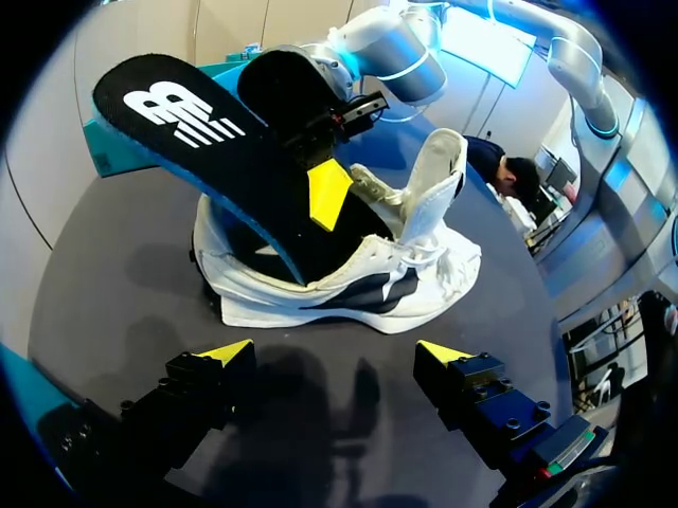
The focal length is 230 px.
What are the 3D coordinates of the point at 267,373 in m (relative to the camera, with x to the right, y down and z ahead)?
(-0.060, 0.098, 0.170)

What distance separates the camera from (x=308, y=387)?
0.557 feet

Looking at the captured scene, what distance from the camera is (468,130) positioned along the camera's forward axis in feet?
5.691

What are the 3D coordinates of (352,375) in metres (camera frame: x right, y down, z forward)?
(0.014, 0.105, 0.183)

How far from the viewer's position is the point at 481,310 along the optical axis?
251 millimetres

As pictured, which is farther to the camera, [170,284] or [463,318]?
[463,318]

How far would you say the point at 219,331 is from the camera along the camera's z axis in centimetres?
18.0

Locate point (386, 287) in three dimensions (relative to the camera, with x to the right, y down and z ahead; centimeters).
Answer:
(3.8, 2.1, 16.9)

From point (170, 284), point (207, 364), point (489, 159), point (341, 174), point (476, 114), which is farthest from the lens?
point (476, 114)

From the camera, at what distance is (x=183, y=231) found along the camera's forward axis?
230 millimetres

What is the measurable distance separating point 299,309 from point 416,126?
0.720 meters

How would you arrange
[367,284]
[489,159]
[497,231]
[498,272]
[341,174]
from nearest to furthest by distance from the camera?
[341,174]
[367,284]
[498,272]
[497,231]
[489,159]

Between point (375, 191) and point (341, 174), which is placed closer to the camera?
point (341, 174)

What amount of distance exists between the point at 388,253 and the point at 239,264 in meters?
0.095

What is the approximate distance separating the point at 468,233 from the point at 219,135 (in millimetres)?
380

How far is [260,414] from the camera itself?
0.147 meters

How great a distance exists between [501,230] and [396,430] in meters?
0.424

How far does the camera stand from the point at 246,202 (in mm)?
89

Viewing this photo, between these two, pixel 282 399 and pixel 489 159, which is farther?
pixel 489 159

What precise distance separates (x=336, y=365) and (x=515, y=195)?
1.136 metres

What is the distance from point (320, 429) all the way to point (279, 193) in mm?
183

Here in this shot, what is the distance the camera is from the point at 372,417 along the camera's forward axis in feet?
0.533

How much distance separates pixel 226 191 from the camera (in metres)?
0.079
